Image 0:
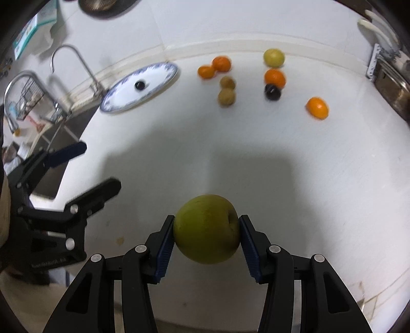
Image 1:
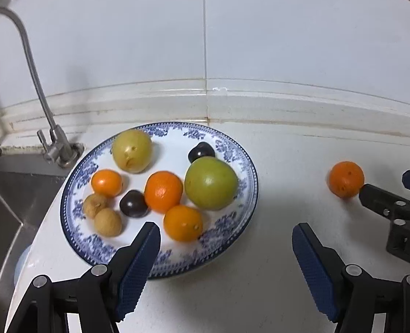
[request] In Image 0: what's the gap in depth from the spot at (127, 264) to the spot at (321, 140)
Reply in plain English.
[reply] With the spot at (127, 264) set to zero depth, the spot at (321, 140) sits at 4.5 inches.
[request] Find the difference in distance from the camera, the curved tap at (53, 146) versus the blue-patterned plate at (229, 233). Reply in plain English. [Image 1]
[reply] The camera's distance to the curved tap at (53, 146) is greater than its distance to the blue-patterned plate at (229, 233) by 3.6 inches.
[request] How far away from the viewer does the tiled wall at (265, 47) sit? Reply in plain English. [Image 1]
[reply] The z-distance from the camera to the tiled wall at (265, 47) is 10.4 inches.
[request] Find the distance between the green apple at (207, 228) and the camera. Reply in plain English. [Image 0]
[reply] By my estimate, the green apple at (207, 228) is 3.5 inches from the camera.
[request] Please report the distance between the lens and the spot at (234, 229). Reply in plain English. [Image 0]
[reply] The distance between the camera and the spot at (234, 229) comes out to 3.8 inches.
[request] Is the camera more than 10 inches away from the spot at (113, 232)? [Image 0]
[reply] No
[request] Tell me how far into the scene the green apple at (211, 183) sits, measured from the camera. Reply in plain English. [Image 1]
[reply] Measured from the camera, the green apple at (211, 183) is 7.4 inches away.
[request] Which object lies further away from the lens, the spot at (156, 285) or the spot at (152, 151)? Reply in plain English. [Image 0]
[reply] Of the spot at (156, 285) and the spot at (152, 151), the more remote from the camera is the spot at (152, 151).
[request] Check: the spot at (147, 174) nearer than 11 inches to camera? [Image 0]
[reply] Yes
